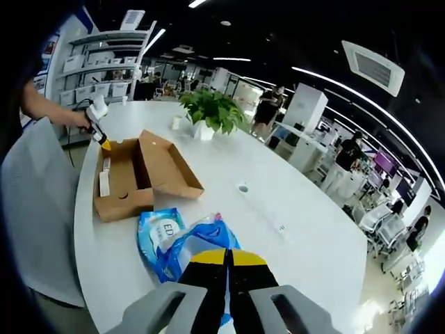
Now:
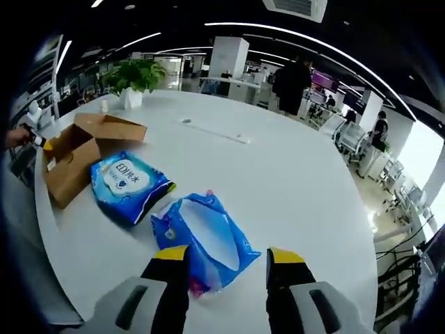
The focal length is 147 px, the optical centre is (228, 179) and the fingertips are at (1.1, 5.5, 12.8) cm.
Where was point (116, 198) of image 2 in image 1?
[155, 257]
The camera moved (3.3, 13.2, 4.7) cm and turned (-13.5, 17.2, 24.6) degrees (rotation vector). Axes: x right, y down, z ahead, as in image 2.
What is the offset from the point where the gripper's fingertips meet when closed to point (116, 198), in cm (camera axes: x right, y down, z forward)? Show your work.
Same point in image 1: (155, 257)
Lens distortion: too large to triangulate
Depth by eye ≈ 18.1 cm
Right of the camera ≈ -17.6 cm
Down from the camera ≈ 3.0 cm
Offset = (right, down, depth) - fingertips = (-17.6, 3.0, 18.1) - (1.1, 5.5, 12.8) = (-18.7, -2.5, 5.3) cm
Between the fingers? no
